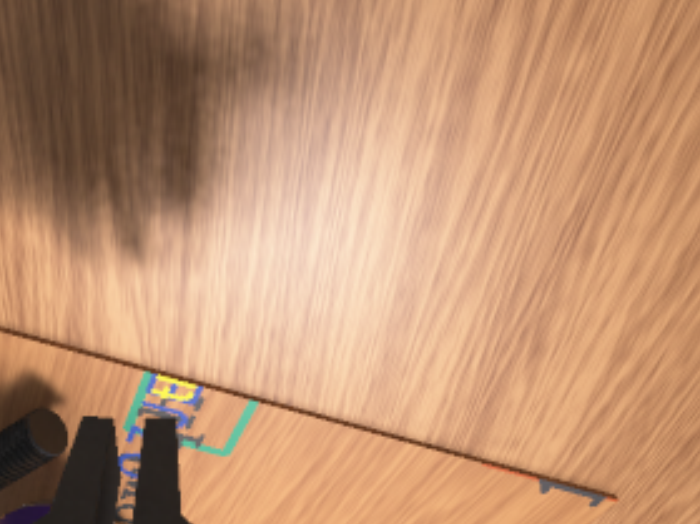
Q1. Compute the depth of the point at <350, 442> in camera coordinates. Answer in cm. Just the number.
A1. 20.2

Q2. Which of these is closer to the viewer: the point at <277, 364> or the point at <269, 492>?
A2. point at <277, 364>

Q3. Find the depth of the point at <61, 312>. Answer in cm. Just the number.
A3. 16.0

